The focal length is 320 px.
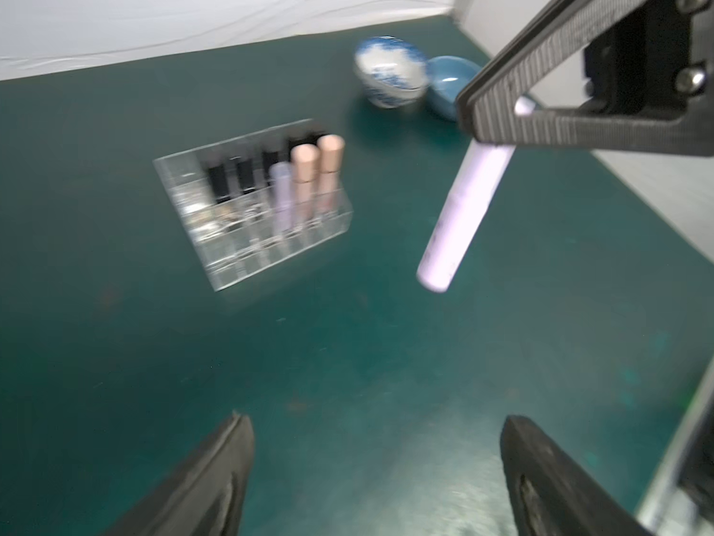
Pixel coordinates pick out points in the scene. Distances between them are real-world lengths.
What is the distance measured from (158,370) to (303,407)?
121 mm

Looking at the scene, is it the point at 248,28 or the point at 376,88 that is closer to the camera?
the point at 376,88

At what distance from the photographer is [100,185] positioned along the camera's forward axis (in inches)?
13.23

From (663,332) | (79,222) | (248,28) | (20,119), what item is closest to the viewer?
(79,222)

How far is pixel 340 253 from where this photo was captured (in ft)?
1.160

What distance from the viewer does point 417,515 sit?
0.872ft

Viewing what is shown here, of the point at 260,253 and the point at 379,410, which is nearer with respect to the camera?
the point at 379,410

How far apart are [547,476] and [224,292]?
0.969 feet

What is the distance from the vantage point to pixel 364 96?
1.554ft

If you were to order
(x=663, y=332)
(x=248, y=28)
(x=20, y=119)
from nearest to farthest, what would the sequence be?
(x=20, y=119), (x=663, y=332), (x=248, y=28)

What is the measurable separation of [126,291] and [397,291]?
253mm

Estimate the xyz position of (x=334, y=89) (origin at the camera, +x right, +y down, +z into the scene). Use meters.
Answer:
(-0.032, -0.248, 0.467)

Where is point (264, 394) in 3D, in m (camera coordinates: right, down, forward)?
(-0.078, 0.100, 0.283)

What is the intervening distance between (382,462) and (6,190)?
16.35 inches

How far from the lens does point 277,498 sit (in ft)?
0.837

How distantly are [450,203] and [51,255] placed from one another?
1.157 ft

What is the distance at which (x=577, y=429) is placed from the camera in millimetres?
318

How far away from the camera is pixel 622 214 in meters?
0.473

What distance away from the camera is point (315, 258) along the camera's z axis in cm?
34.6

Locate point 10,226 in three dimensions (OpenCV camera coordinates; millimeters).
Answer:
(-308, -36, 304)

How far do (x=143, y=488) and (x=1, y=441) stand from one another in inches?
3.95

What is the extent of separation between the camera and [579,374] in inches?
13.55

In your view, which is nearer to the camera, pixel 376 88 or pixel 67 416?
pixel 67 416
